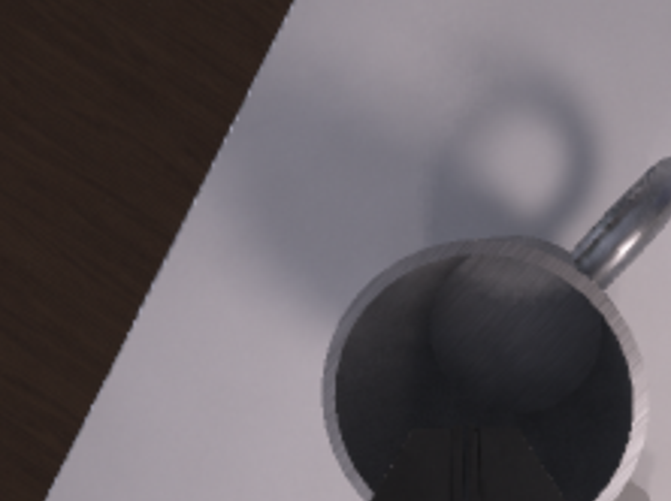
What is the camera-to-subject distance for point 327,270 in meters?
0.257

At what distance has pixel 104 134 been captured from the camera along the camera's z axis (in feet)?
3.886

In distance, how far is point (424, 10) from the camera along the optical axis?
242 millimetres

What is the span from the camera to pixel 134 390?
28.8 centimetres

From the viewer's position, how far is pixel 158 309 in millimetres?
283

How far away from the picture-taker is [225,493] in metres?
0.277

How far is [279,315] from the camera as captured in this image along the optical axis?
0.265m

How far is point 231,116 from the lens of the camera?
110.8cm
